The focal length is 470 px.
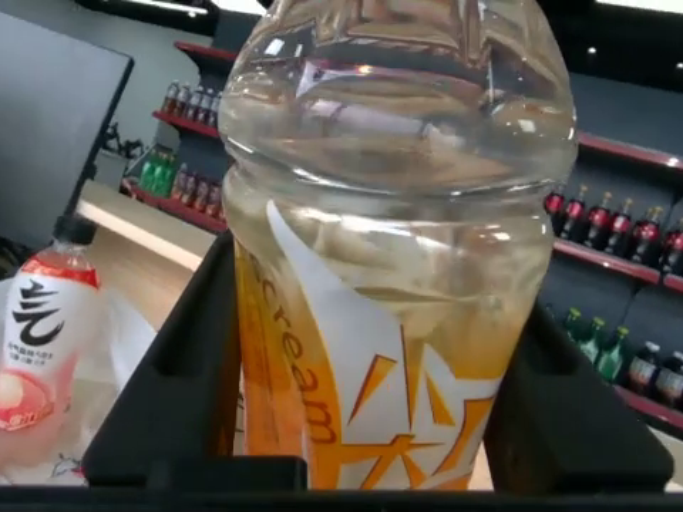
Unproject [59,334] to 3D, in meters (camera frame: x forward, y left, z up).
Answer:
(0.354, 0.223, -0.062)

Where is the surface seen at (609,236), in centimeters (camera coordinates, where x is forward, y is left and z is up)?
(163.2, -91.3, 6.6)

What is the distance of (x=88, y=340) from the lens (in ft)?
1.266

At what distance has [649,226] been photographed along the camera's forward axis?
5.173 feet

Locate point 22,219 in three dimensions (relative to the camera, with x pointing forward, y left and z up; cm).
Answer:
(58.7, 42.2, 4.8)

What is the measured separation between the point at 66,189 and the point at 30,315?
30.6 centimetres

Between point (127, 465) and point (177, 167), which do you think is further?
point (177, 167)

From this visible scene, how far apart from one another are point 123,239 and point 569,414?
735mm

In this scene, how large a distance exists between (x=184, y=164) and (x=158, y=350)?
2020 mm

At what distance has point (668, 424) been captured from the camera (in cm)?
145.6

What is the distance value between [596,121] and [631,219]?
44.1 cm

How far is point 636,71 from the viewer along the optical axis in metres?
1.827

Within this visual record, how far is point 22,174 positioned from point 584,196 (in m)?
1.731

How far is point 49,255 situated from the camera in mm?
355

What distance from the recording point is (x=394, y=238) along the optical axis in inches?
3.06

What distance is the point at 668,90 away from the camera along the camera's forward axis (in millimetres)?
1747

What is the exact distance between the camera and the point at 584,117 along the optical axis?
1.856m

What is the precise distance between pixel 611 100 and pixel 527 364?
2.082 metres

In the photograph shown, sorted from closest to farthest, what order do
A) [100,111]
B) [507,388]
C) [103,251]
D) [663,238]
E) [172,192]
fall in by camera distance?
[507,388] → [100,111] → [103,251] → [663,238] → [172,192]

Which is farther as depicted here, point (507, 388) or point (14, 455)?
point (14, 455)

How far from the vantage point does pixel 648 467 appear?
0.219ft

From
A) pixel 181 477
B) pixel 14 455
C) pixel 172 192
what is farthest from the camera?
pixel 172 192

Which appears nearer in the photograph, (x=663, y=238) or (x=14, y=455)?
(x=14, y=455)
